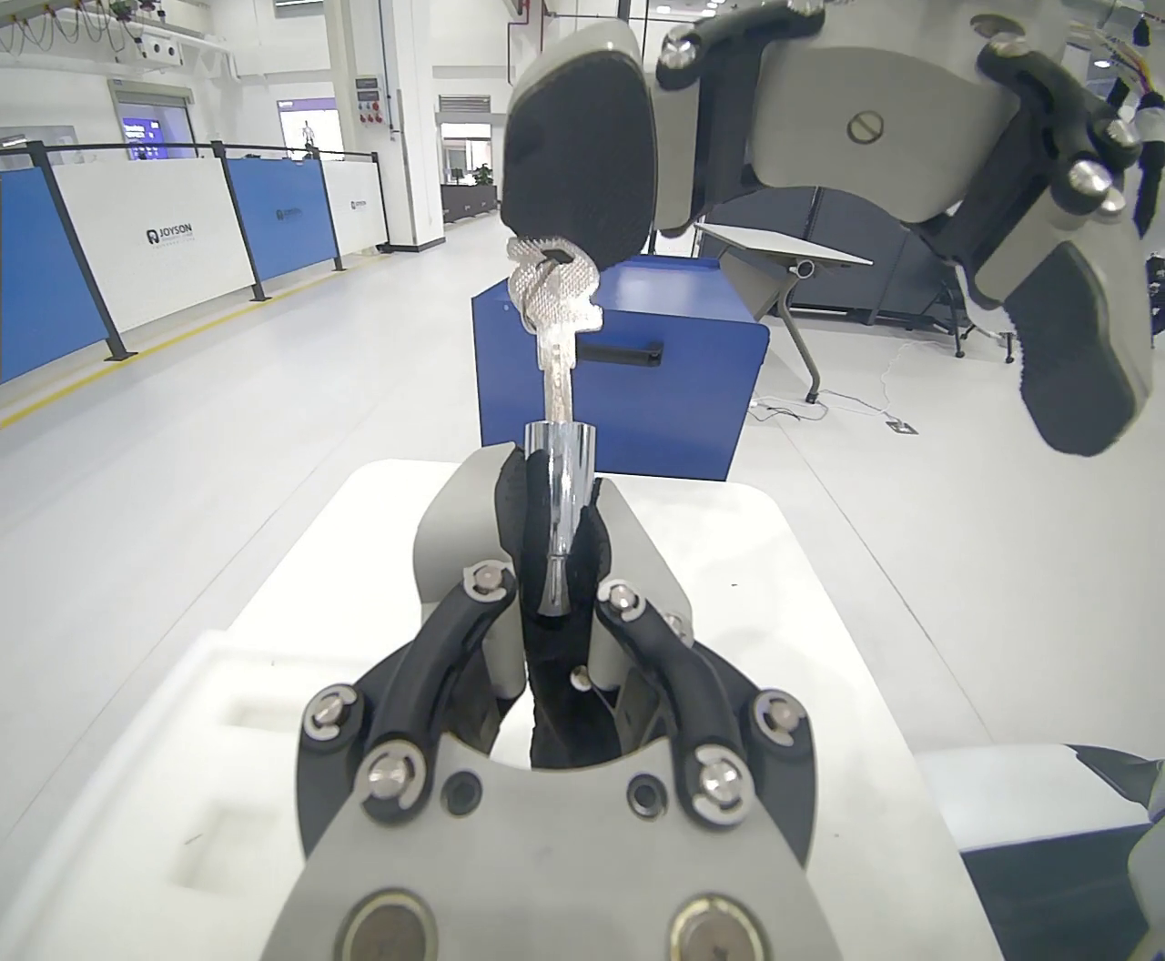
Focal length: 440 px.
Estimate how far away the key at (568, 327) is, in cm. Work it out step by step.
Real size ≈ 2.1 cm
Opposite edges: (527, 331), (601, 324)
Size in pixels = sqrt((601 - 527)^2 + (331 - 324)^2) = 74 px
Depth = focal length * real size / size in pixels = 440 * 2.1 / 74 = 12.5 cm
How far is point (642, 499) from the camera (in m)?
0.60
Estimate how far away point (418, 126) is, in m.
4.79
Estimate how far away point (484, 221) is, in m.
6.91
